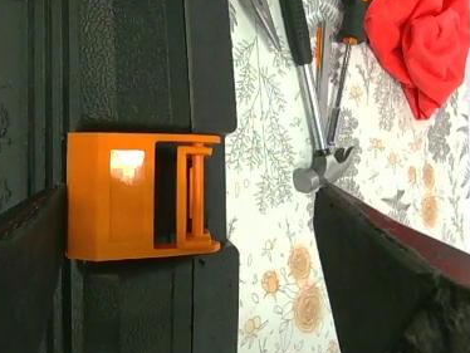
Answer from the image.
<question>Scanning the image column by column from right to left, which do you reach first, the orange-handled pliers located at <251, 3> or the orange latch located at <136, 185>?</question>
<answer>the orange-handled pliers</answer>
<question>With only the camera's flash as light, would the orange latch located at <136, 185> receive less flash light than the orange-handled pliers located at <251, 3>?</question>
<answer>no</answer>
<question>Someone sharing the camera's viewpoint is told to glance toward the orange latch located at <136, 185>. With 12 o'clock straight ahead, should they glance nearer 9 o'clock or 3 o'clock?</question>
<answer>9 o'clock</answer>
<question>With the camera's rightward direction counted as positive, is the sideways correction the gripper needs to line up with the orange-handled pliers located at <251, 3> positive or negative?</question>
<answer>positive</answer>
